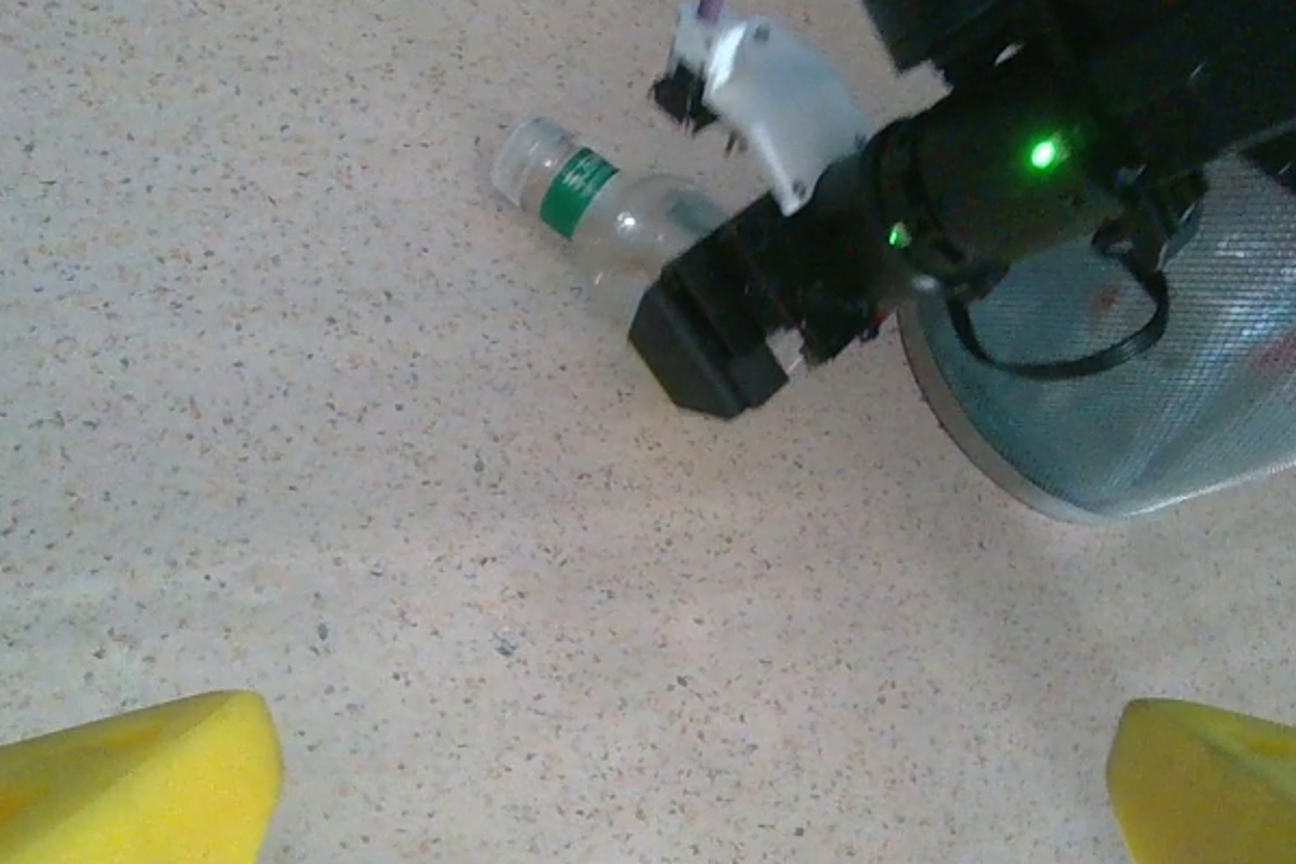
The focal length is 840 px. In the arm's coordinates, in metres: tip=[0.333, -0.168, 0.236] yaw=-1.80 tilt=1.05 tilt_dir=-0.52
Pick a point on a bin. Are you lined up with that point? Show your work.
Bin: pixel (1154, 392)
Spot straight below the gripper: (384, 839)
Error right in the image ≈ 0.290 m
Error up in the image ≈ 0.187 m
Image right, in the arm's axes = (cos(yaw), sin(yaw)) = (cos(-1.80), sin(-1.80)) = (-0.227, -0.974)
Image up, in the arm's axes = (-sin(yaw), cos(yaw)) = (0.974, -0.227)
Move = error right · image right + error up · image up = 0.290 · (-0.227, -0.974) + 0.187 · (0.974, -0.227) = (0.116, -0.325) m
New position = tip + move = (0.333, -0.168) + (0.116, -0.325) = (0.449, -0.493) m
Distance to move = √(0.116² + (-0.325)²) = 0.345 m
Lined up (within 0.02 m)? 0.345 ≥ 0.02, so no
